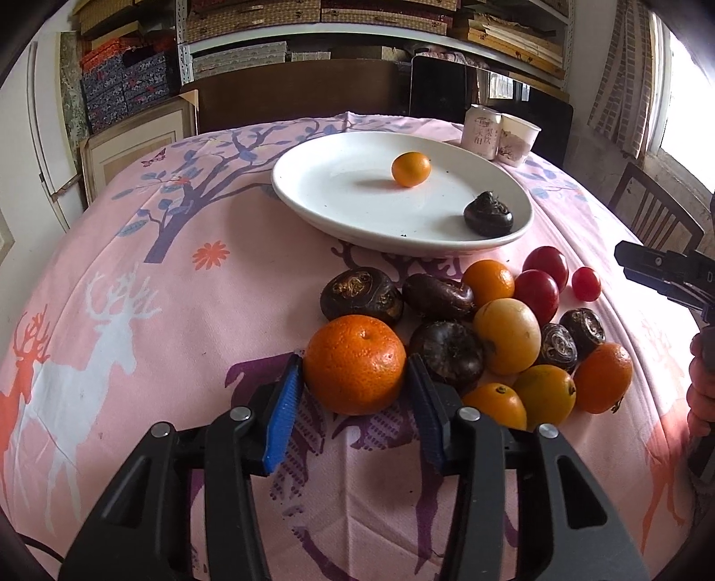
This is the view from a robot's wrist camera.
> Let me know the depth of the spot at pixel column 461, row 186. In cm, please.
Somewhere near 28.4 cm.
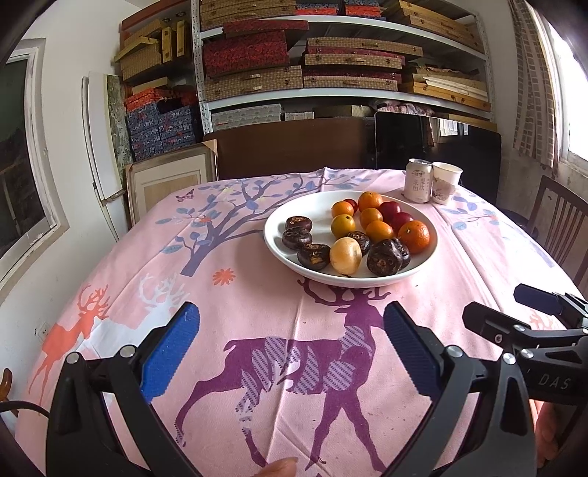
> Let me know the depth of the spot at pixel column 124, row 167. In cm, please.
Somewhere near 114.4 cm.
